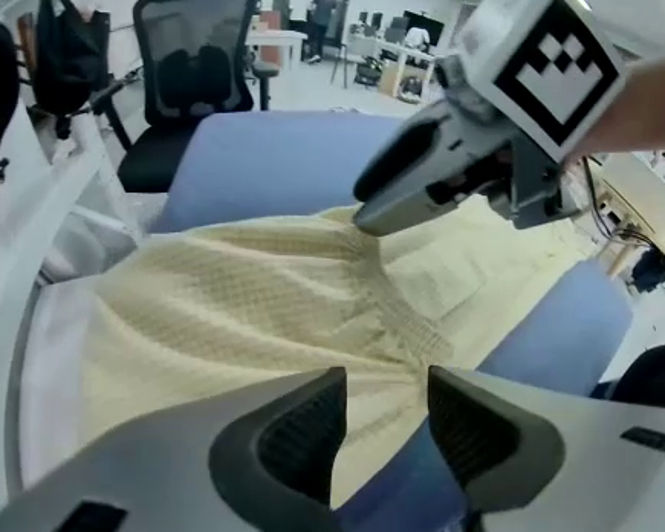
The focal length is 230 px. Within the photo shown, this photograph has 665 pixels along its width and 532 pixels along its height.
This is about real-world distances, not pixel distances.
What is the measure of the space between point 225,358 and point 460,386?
0.406 feet

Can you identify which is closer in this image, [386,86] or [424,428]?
[424,428]

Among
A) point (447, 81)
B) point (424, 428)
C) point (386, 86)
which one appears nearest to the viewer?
point (447, 81)

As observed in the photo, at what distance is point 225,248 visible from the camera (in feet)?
0.49

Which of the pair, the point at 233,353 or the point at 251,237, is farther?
the point at 251,237

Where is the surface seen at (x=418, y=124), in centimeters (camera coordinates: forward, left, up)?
(15.2, -6.2, 11.0)

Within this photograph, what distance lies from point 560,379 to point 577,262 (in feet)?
0.77

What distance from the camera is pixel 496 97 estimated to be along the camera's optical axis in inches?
2.62

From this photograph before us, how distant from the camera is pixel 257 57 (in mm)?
2526

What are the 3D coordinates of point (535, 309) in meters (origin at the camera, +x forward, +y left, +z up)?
(0.193, -0.222, -0.052)

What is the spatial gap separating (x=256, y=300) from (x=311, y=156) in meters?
0.26

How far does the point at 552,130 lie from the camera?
66mm

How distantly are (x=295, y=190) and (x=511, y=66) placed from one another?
25.1 cm

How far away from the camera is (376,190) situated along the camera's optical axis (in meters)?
0.20

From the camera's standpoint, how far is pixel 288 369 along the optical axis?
0.425 ft

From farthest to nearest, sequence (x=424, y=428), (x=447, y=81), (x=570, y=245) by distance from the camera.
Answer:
(x=570, y=245) > (x=424, y=428) > (x=447, y=81)

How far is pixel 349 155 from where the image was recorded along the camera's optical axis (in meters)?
0.34

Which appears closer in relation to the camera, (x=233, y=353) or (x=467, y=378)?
(x=467, y=378)

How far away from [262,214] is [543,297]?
1.120ft

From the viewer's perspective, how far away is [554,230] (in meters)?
0.27

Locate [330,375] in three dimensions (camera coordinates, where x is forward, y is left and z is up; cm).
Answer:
(8.9, 0.2, -4.3)

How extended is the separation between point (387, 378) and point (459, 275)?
121mm

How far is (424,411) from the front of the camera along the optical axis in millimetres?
142
